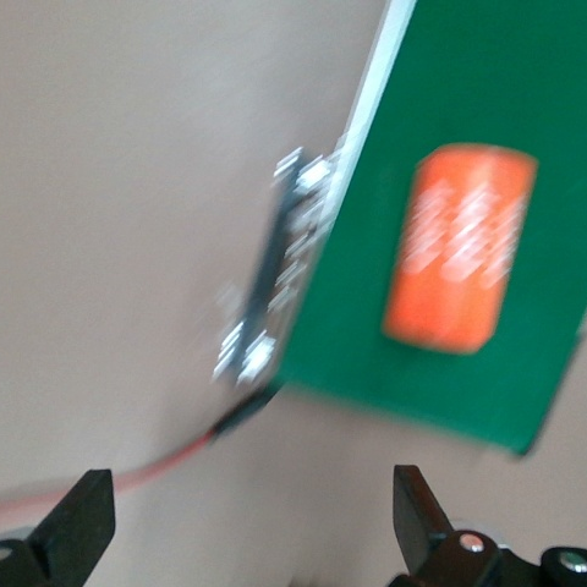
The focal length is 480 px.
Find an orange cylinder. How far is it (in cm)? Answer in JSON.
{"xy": [471, 188], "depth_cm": 21.6}
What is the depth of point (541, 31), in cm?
22.6
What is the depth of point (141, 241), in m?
0.29
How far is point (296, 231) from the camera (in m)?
0.25
